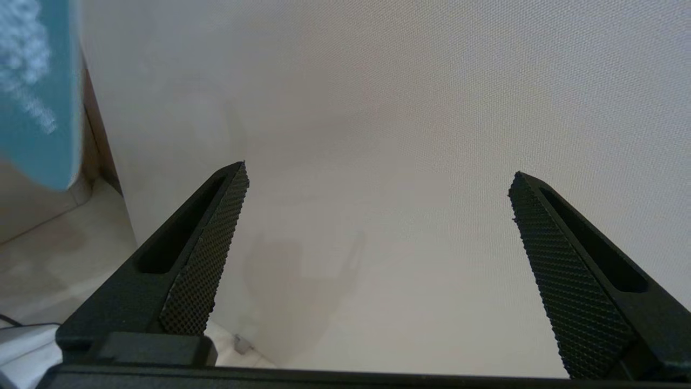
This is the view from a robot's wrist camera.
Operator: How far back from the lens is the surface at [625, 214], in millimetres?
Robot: The camera is 227 mm from the surface at [625, 214].
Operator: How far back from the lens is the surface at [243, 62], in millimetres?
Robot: The camera is 310 mm from the surface at [243, 62].
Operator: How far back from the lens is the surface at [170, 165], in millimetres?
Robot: The camera is 493 mm from the surface at [170, 165].
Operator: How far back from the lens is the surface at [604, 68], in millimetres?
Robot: The camera is 186 mm from the surface at [604, 68].
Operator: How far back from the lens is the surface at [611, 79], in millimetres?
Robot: The camera is 187 mm from the surface at [611, 79].
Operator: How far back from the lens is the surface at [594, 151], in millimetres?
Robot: The camera is 213 mm from the surface at [594, 151].
